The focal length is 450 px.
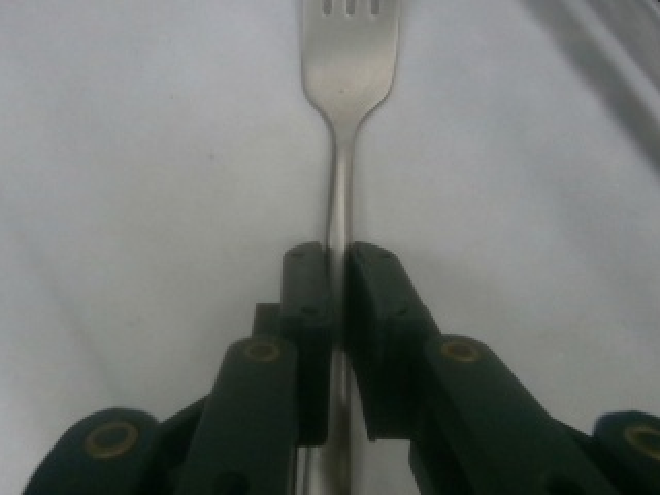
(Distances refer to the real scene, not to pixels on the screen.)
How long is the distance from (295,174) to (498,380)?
0.071 meters

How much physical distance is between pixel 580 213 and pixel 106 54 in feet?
0.420

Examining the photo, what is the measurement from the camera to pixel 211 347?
0.371ft

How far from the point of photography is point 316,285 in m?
0.081

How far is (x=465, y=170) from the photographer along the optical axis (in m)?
0.113

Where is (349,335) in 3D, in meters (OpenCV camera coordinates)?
(0.004, 0.017, 0.088)

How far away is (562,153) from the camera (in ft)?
0.369

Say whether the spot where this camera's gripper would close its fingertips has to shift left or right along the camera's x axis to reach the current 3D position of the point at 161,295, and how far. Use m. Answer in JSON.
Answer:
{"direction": "left", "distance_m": 0.044}

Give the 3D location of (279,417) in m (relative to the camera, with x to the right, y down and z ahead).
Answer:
(-0.006, 0.021, 0.054)

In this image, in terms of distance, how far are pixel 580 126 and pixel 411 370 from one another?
79 mm

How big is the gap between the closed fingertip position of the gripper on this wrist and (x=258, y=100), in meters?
0.048

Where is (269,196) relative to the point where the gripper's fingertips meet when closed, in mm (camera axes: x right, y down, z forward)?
(-16, -19, 1)

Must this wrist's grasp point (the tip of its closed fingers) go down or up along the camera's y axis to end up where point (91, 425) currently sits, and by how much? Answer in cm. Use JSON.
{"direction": "down", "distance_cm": 1.6}

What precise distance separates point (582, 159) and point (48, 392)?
0.149m

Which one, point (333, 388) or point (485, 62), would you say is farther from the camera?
point (485, 62)

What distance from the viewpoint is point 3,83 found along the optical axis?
0.382 feet

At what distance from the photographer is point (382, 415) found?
0.241 ft

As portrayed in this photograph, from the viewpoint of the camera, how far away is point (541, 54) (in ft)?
0.371

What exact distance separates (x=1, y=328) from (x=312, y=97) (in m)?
0.103

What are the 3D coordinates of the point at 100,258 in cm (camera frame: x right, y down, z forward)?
(-6.1, 0.3, 11.4)

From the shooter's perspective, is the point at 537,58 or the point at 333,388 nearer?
the point at 333,388

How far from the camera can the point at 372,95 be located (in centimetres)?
10.2

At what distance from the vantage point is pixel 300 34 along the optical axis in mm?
106

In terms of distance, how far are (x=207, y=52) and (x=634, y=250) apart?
0.382 feet
